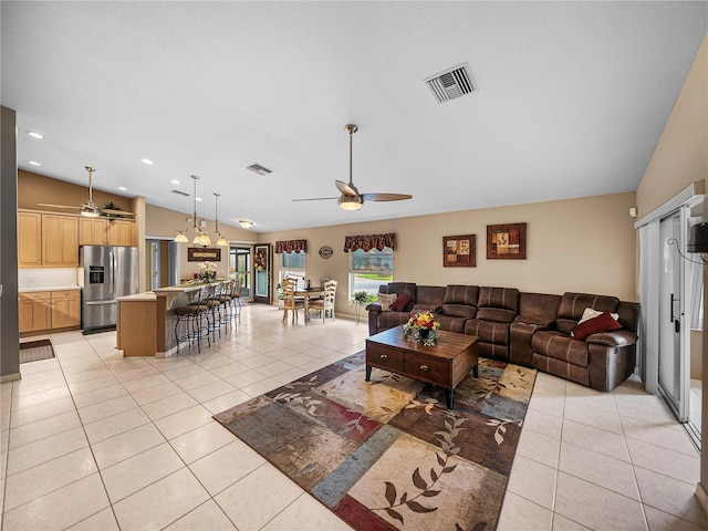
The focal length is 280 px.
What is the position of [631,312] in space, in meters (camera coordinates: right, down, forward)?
(3.61, 0.61, 3.60)

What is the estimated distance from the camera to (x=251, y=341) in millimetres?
5102

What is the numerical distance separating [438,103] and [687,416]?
3630 mm

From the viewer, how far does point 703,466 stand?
5.73 feet

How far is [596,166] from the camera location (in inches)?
131

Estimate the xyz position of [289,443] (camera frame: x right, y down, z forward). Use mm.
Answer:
(-535, 1467, 2279)

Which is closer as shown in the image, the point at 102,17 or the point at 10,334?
the point at 102,17

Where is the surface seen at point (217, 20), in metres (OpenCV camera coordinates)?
(-0.89, -1.60, 1.81)

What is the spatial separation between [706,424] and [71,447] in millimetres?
4508

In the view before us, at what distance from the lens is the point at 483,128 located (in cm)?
273

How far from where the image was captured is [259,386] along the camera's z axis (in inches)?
129

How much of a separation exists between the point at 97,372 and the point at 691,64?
259 inches

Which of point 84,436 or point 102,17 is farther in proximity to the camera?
point 84,436

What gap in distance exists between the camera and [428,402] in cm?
294

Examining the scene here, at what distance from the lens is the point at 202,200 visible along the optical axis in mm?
6621

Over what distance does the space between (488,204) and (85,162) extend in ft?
23.0

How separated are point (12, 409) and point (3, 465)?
1.09 metres

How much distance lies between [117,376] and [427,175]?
16.1ft

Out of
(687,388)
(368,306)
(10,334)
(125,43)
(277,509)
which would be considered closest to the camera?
(277,509)

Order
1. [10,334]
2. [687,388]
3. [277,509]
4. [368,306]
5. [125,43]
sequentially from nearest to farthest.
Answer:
[277,509] → [125,43] → [687,388] → [10,334] → [368,306]

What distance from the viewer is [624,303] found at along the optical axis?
3697mm

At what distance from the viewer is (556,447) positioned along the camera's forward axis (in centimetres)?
223

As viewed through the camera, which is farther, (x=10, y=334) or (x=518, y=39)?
(x=10, y=334)
